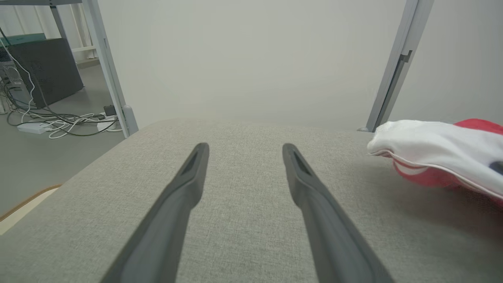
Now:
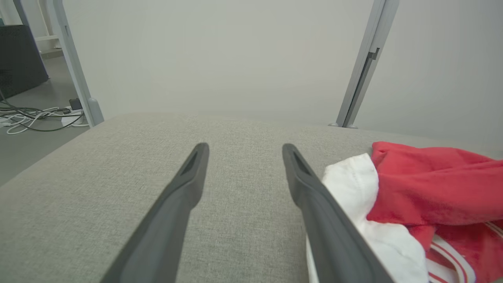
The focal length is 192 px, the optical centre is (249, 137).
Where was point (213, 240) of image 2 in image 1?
[264, 245]
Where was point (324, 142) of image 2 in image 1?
[361, 148]
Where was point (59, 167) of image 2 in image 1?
[111, 171]
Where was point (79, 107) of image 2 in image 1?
[113, 113]
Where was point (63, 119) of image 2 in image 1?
[98, 125]
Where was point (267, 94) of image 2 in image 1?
[294, 99]
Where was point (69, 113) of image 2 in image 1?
[104, 118]
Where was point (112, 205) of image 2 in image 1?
hidden
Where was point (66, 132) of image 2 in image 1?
[101, 137]
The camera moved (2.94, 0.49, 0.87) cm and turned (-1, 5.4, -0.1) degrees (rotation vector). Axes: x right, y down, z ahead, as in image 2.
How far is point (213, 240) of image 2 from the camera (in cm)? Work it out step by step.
Same point in image 1: (264, 245)
Lens distortion: small
Without the rotation = (264, 245) rotated by (1, -5.4, 0.1) degrees = (246, 240)
Disparity in x = 246 − 213 = 33 px
Pixels from centre = 246 − 249 = -3 px
Depth = (focal length × move right − pixels from centre × move ahead) ÷ disparity = (192 × 2.94 − (-3) × 0.87) ÷ 33 = (564.48 − (-2.61)) ÷ 33 = 567.09 ÷ 33 = 17.2 cm
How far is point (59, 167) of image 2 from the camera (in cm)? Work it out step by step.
Same point in image 1: (111, 171)
Lens distortion: too large to triangulate
Estimated depth ≈ 25.9 cm
